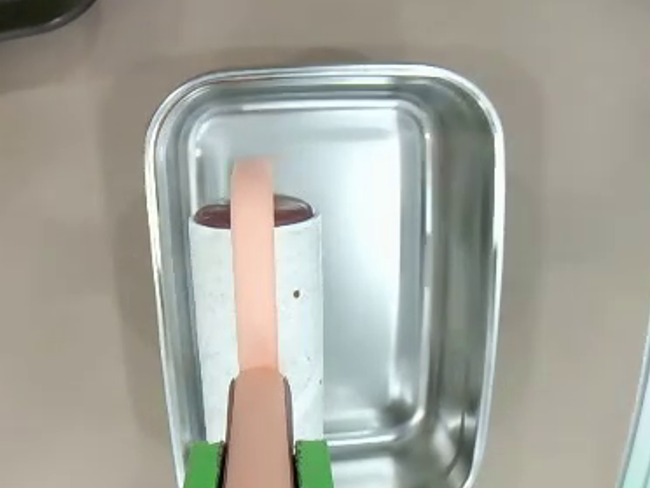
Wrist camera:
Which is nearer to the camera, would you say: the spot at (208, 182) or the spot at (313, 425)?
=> spot at (313, 425)
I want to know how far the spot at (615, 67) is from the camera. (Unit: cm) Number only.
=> 28
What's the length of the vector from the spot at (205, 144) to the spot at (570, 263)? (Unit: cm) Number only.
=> 18
